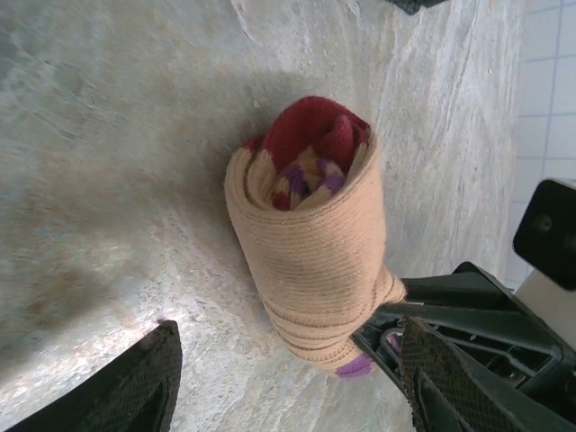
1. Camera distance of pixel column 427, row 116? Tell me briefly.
Pixel column 427, row 116 sits about 26.1 centimetres away.
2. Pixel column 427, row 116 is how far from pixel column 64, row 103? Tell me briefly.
They're about 23.9 centimetres apart.
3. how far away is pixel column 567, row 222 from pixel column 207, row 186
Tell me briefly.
Somewhere around 15.7 centimetres.
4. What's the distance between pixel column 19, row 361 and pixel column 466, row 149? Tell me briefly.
About 35.8 centimetres.
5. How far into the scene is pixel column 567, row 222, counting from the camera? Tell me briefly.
It's roughly 15.5 centimetres from the lens.
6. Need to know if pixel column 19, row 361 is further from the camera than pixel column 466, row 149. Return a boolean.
False
